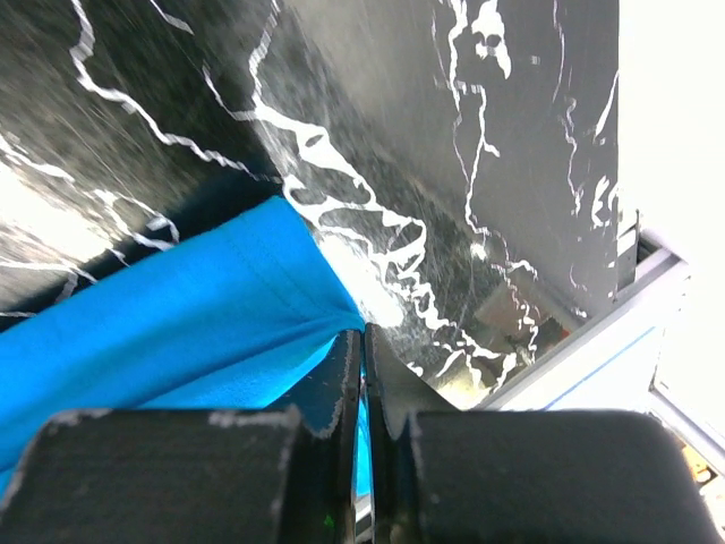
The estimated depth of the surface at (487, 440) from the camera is 33 mm.
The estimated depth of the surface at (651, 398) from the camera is 562 mm.
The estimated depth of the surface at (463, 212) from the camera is 190 mm.
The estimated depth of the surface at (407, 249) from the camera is 189 mm.
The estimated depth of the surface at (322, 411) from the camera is 79 mm.
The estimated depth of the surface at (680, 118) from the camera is 224 mm.
